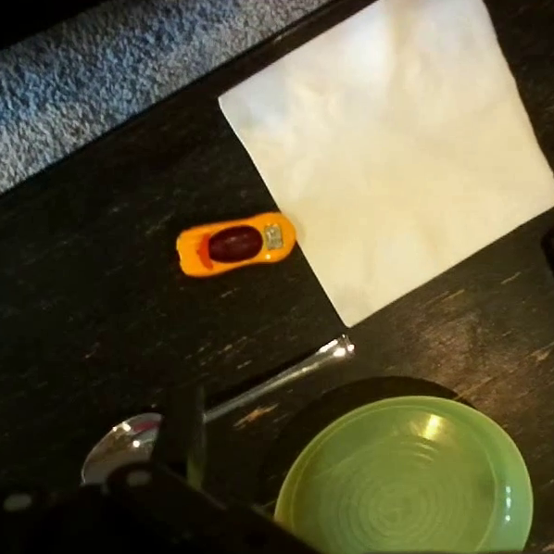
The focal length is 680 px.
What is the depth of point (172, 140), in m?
0.411
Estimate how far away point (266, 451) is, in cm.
46.9
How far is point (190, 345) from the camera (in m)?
0.444
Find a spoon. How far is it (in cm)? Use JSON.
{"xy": [126, 445], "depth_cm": 45.2}
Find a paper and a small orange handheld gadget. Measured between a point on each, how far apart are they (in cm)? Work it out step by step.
Paper: pixel (381, 125), depth ≈ 41.9 cm
Small orange handheld gadget: pixel (220, 245), depth ≈ 41.4 cm
Gap across the image ≈ 12.4 cm
Depth gap = 41.9 − 41.4 = 0.5 cm
Distance = √(gap across the image² + depth gap²) = √(12.4² + 0.5²) = 12.4 cm
